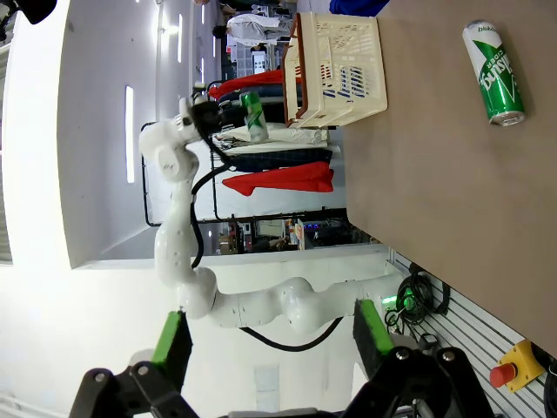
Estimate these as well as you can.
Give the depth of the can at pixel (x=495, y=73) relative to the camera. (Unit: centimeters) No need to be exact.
approximately 28 centimetres
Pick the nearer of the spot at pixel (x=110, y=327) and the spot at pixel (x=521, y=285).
the spot at pixel (x=521, y=285)
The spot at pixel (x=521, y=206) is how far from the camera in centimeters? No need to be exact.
approximately 31 centimetres
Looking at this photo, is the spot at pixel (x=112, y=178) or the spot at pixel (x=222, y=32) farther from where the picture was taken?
the spot at pixel (x=222, y=32)
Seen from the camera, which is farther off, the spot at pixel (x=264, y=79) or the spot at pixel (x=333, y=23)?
the spot at pixel (x=264, y=79)
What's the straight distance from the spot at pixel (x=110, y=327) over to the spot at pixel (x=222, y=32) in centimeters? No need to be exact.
approximately 584 centimetres
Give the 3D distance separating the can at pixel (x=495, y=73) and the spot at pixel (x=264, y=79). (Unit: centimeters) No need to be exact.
approximately 192 centimetres
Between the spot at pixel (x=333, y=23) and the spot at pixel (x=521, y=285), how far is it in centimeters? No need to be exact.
approximately 67 centimetres
